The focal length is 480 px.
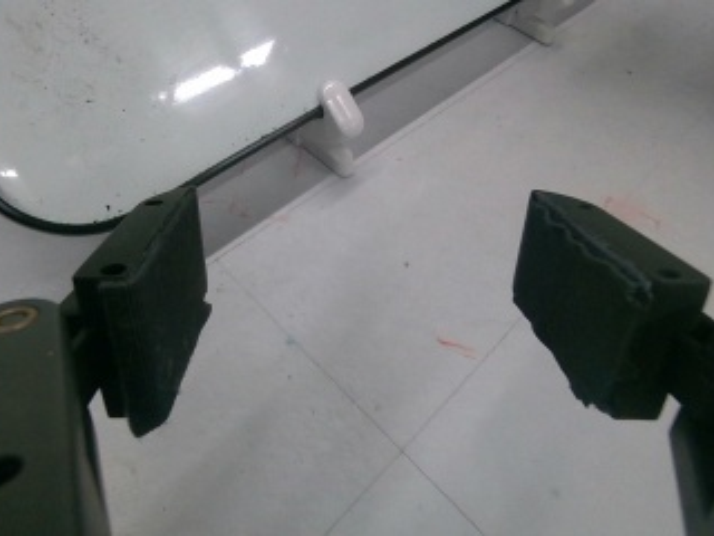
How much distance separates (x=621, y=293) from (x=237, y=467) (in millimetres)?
109

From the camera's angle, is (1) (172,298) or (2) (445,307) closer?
(1) (172,298)

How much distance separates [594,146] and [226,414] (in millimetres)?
215

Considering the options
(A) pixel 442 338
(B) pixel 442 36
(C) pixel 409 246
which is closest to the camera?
(A) pixel 442 338

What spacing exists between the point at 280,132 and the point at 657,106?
0.221 m

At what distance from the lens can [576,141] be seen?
24.5 centimetres

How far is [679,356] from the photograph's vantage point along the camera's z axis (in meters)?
0.080

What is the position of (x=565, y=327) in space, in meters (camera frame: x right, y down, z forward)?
(0.040, 0.012, 0.096)

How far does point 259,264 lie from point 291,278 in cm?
1.3

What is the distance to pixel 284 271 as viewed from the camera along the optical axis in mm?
177

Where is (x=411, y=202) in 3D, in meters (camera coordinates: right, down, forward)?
(0.023, -0.028, 0.206)

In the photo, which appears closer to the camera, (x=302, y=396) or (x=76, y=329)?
(x=76, y=329)

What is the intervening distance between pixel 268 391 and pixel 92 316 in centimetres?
8.4

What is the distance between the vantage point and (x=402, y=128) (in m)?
0.232

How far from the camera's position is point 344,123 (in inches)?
7.19

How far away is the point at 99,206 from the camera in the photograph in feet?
0.457

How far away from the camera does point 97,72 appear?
13.9cm

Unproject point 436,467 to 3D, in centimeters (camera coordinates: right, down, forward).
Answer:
(2.4, 6.0, 14.6)

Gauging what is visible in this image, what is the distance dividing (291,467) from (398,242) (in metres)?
0.094

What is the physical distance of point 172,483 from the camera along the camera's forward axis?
0.433ft

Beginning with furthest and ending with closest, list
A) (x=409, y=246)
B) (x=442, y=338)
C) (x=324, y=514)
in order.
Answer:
(x=409, y=246), (x=442, y=338), (x=324, y=514)

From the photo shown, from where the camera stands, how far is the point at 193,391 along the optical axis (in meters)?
0.147

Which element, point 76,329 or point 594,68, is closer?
point 76,329
